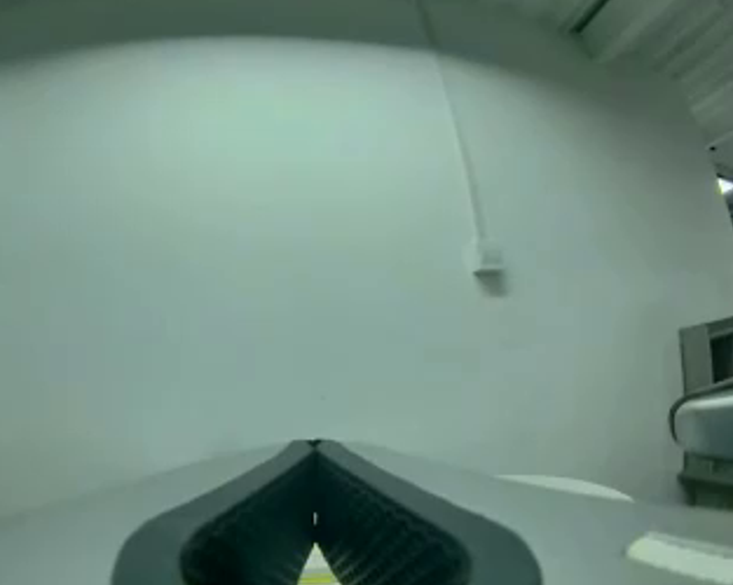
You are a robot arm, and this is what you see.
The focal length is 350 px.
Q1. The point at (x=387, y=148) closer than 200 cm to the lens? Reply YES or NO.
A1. YES.

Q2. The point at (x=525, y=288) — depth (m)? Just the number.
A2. 1.095

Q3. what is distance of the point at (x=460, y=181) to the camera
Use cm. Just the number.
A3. 111.2

